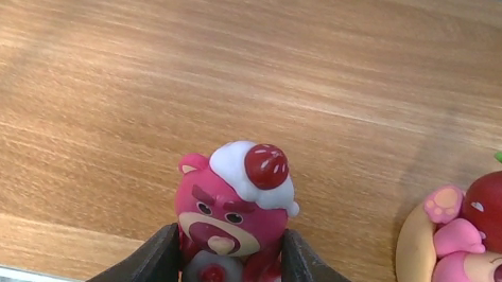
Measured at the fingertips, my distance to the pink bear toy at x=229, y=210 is 0.029 m.
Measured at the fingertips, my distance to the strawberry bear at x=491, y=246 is 0.090 m.
